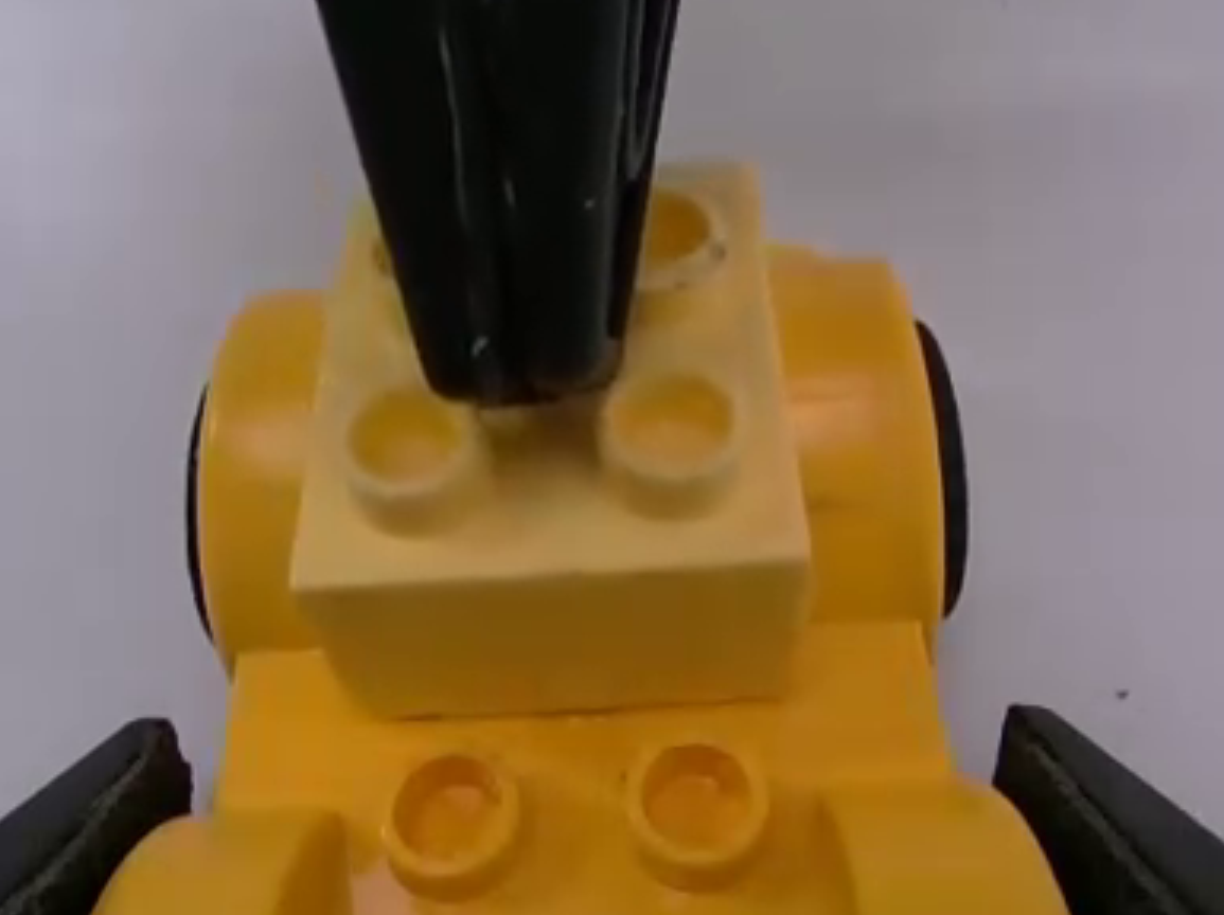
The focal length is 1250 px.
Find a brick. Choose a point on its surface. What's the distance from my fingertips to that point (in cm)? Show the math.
Where the fingertips would meet: pixel (594, 786), depth ≈ 9.5 cm
Brick: pixel (567, 624), depth ≈ 8.3 cm
Ahead = object depth - fingertip depth = 8.3 - 9.5 = -1.2 cm
Right of the fingertips ≈ -0.2 cm
Down from the fingertips ≈ -1.5 cm
Straight-line distance = √(ahead² + right² + down²) = √((-1.2)² + (-0.2)² + (-1.5)²) = 1.9 cm
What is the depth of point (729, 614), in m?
0.083
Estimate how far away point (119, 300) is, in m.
0.151
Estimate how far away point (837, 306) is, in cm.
10.1
